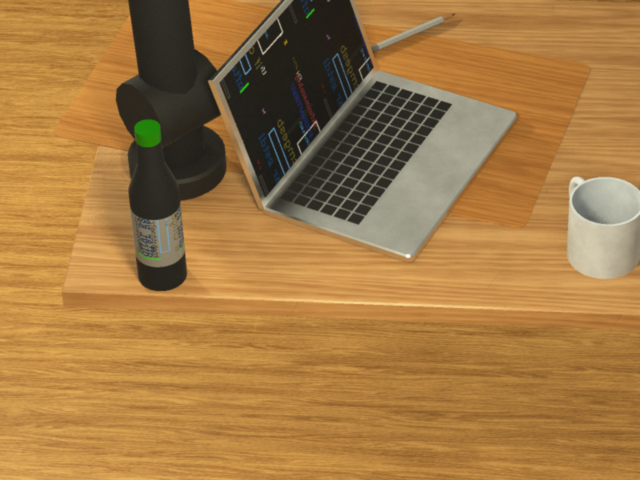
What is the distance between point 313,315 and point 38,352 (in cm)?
115.4

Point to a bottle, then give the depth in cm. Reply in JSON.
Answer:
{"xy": [156, 214], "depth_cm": 275.5}

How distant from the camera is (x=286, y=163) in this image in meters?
2.961

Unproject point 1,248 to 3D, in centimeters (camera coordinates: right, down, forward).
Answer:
(-55.4, 1.5, 408.3)

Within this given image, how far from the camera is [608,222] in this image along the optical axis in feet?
9.458

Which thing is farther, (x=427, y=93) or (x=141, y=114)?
(x=427, y=93)

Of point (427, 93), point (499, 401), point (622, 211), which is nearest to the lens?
point (622, 211)

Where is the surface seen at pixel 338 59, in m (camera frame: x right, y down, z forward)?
(0.024, -0.234, 3.047)

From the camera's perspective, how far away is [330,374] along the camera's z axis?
383.0 centimetres

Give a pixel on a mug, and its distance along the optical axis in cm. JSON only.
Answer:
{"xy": [603, 226], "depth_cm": 277.4}

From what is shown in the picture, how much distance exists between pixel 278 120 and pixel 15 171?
4.542 ft

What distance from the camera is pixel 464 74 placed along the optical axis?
313.2cm

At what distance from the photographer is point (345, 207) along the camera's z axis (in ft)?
9.583

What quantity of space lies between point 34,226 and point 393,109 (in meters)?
1.225

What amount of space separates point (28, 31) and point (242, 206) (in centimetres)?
170.1

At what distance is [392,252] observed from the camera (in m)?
2.861

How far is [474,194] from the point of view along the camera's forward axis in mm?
2952

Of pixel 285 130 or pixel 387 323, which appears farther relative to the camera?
pixel 387 323

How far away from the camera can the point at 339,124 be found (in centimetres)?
304.4
